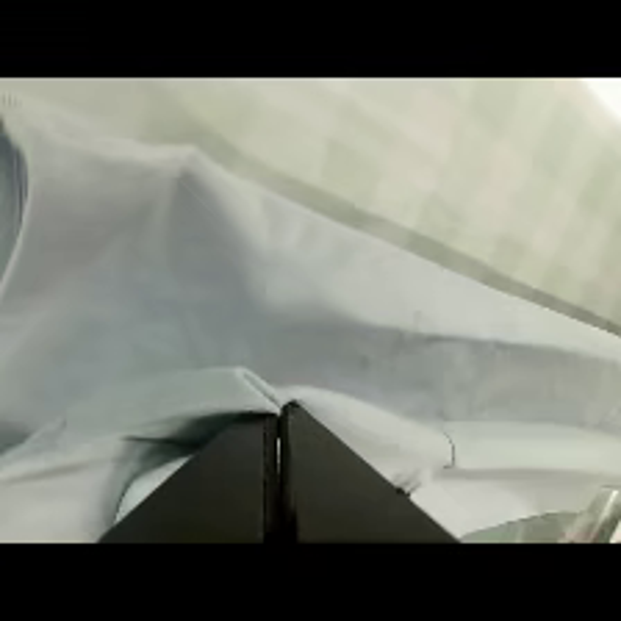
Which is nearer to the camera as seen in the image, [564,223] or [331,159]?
[331,159]

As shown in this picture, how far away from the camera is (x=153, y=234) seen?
8.63 inches

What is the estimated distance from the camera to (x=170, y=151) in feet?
0.70

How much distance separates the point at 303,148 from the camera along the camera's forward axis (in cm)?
24.8

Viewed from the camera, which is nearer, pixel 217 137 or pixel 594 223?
pixel 217 137

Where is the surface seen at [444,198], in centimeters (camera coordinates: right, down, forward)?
(7.4, -5.9, 31.7)

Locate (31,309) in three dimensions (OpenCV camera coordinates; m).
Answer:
(-0.076, -0.004, 0.197)

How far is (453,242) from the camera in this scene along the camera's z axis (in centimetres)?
33.6

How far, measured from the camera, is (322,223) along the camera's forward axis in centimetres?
26.8

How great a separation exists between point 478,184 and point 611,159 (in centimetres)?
13.7

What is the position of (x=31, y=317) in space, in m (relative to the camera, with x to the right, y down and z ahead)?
(-0.076, -0.001, 0.197)

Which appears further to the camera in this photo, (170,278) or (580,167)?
(580,167)

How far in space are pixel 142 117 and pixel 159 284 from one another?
2.16 inches

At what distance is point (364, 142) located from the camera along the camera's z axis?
268 mm

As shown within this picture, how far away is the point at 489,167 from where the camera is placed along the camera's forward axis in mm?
332

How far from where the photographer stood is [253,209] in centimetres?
23.9

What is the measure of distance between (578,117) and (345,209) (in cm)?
17.8

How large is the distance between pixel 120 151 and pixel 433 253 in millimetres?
178

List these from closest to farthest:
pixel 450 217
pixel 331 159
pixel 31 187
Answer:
pixel 31 187
pixel 331 159
pixel 450 217

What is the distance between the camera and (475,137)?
1.032 ft

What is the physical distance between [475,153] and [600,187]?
143 mm

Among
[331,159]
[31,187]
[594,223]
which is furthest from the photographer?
[594,223]

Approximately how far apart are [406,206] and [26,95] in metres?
0.17
